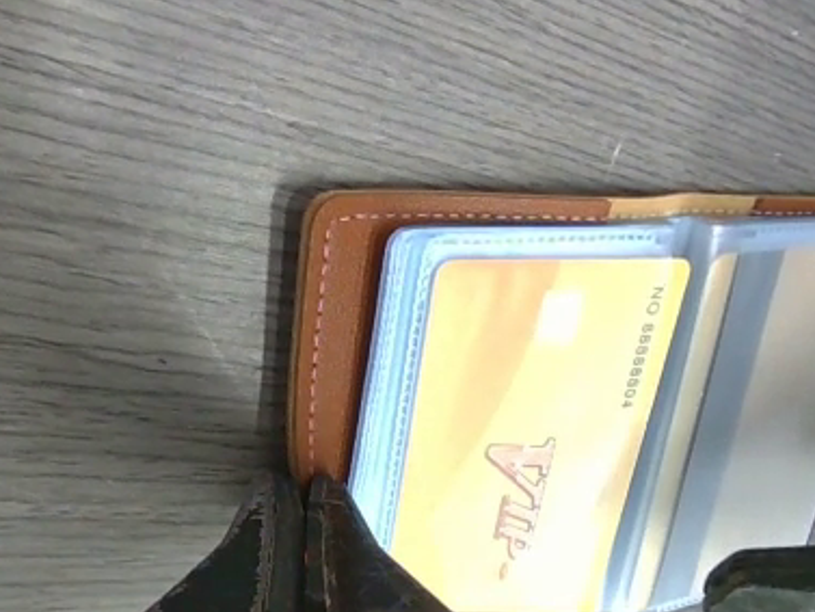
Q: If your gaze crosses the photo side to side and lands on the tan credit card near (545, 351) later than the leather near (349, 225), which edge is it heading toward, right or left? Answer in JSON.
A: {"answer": "right"}
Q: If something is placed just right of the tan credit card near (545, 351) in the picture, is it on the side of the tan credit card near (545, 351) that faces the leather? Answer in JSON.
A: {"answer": "no"}
